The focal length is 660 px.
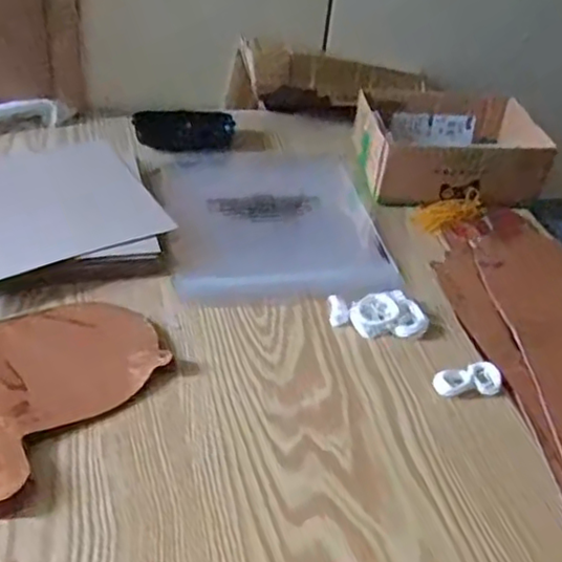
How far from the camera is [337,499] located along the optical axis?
0.426 m

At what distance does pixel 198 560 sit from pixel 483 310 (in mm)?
322

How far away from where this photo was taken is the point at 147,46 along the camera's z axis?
0.775m

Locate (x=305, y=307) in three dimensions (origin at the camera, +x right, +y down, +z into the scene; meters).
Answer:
(0.021, 0.023, 0.560)

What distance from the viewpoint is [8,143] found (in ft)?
2.370

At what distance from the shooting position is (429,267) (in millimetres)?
617

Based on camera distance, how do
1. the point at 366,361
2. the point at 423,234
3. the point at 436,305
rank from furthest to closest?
the point at 423,234 → the point at 436,305 → the point at 366,361

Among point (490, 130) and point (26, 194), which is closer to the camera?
point (26, 194)

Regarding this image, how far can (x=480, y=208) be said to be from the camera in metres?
0.691

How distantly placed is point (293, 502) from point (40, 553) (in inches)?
6.04

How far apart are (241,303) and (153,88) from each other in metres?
0.364

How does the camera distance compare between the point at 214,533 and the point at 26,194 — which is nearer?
the point at 214,533

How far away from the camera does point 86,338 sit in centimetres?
50.5

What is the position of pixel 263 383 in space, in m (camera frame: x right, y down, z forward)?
(-0.013, 0.077, 0.494)

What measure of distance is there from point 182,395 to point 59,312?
0.129 metres

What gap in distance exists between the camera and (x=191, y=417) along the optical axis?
0.465m

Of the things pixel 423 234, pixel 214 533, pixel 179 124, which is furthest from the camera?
pixel 179 124

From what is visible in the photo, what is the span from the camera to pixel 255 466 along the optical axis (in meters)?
0.440

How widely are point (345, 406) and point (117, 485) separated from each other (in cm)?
17.0

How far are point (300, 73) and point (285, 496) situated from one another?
0.528m

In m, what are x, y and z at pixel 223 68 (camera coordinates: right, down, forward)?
(-0.071, -0.263, 0.818)

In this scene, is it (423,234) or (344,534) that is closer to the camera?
(344,534)

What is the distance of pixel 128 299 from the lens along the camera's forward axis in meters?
0.547
